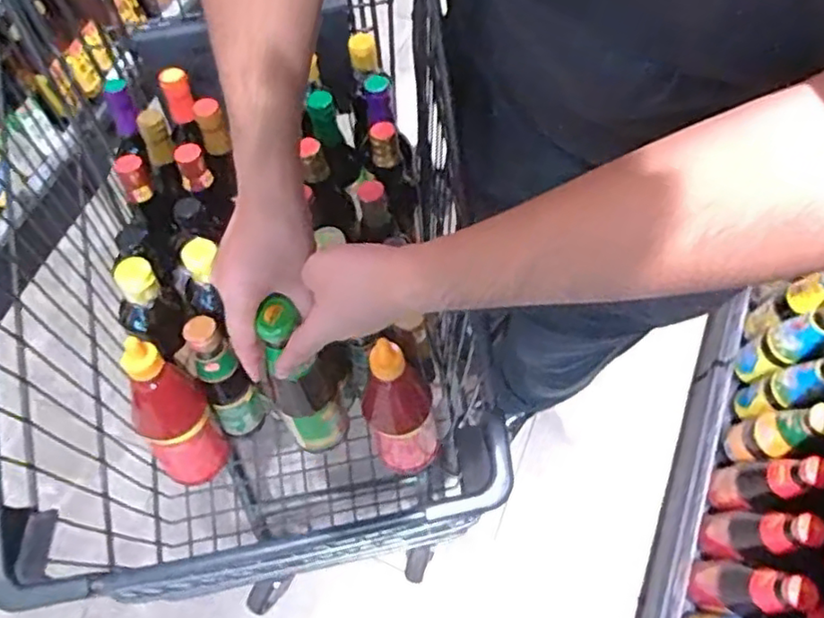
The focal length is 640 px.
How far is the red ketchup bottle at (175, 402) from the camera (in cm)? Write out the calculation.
Edges: (126, 338), (215, 478)
Real span ≈ 17.2 cm
Apparent span = sqrt((215 - 126)^2 + (478 - 338)^2) = 166 px
Depth = focal length * real span / apparent span = 640 * 17.2 / 166 = 66.3 cm
